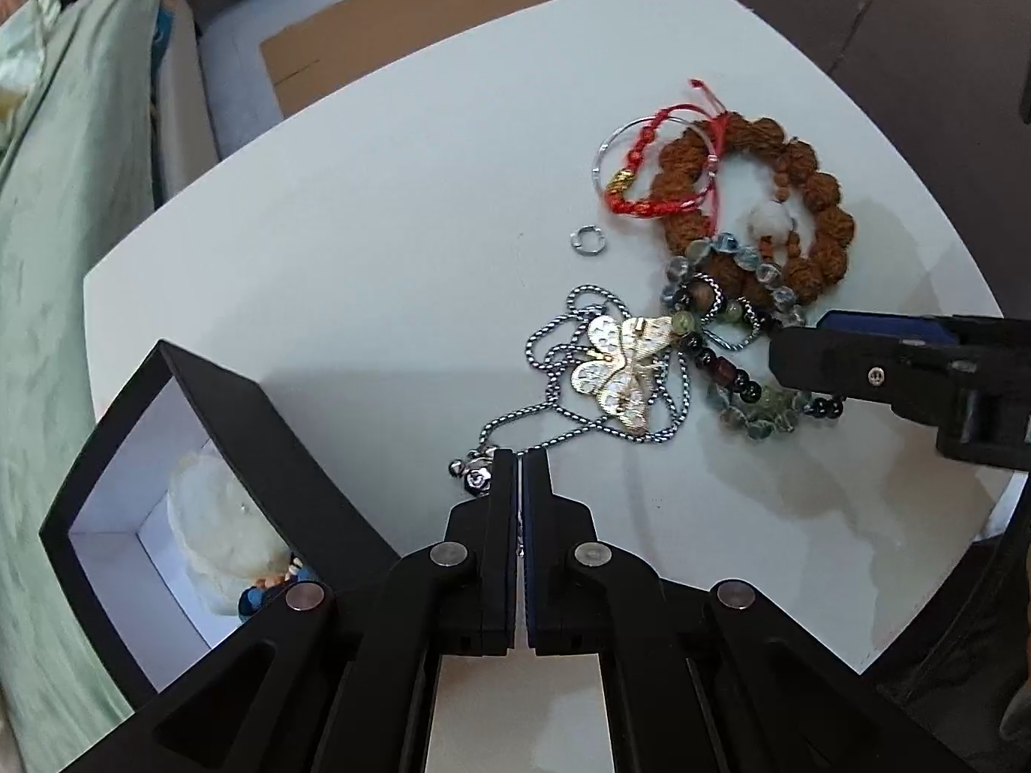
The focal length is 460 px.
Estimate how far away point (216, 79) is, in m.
0.853
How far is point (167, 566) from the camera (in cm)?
13.9
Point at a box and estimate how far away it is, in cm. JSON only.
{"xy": [268, 459], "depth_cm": 12.0}
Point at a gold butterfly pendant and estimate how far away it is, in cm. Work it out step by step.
Pixel: (622, 364)
Edge pixels: (606, 413), (633, 317)
Size in pixels = √((633 - 606)² + (413 - 317)²) = 100 px
Actual size ≈ 3.5 cm
Distance from the camera = focal length · actual size / size in pixels = 460 · 3.5 / 100 = 16.1 cm
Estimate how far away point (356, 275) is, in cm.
17.3
